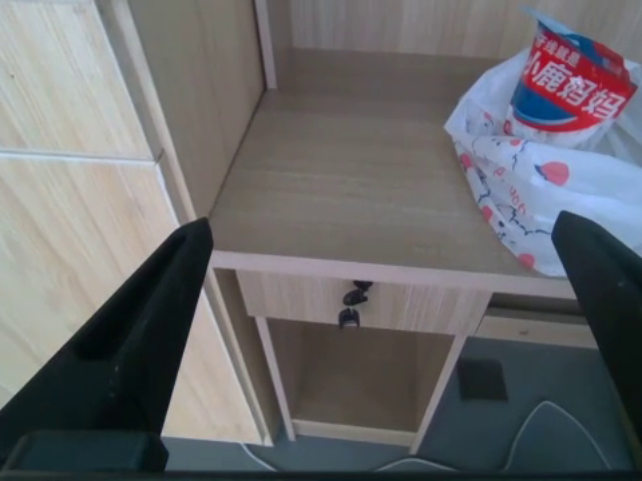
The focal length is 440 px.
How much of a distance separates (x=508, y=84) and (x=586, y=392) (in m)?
0.859

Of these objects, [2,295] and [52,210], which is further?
[2,295]

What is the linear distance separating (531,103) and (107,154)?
0.457 metres

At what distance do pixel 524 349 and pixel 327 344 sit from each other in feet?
1.769

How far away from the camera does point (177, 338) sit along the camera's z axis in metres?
0.106

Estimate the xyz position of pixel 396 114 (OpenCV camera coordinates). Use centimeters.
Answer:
(10.6, -17.3, 60.9)

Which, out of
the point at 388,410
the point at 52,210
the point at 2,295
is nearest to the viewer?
the point at 52,210

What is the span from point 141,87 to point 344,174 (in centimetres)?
25.0

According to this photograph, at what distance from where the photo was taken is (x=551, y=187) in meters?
0.385

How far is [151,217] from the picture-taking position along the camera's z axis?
435 mm

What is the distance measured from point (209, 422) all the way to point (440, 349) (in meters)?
0.461

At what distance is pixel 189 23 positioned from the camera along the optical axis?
15.77 inches

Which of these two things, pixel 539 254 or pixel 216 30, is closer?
pixel 539 254

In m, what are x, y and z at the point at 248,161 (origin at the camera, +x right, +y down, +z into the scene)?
(-0.088, -0.096, 0.550)

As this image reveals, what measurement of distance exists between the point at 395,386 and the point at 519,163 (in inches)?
25.44

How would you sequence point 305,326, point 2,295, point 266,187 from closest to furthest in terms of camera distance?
point 266,187
point 2,295
point 305,326

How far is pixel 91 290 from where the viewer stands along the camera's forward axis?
54.3 centimetres

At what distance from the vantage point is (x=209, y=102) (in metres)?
0.464

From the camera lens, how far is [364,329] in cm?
100.6

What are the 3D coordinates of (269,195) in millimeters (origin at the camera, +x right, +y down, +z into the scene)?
(-57, -49, 510)

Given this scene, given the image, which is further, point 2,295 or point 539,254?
point 2,295

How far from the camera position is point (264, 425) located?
0.846 metres

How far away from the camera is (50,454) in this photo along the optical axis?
0.064 meters
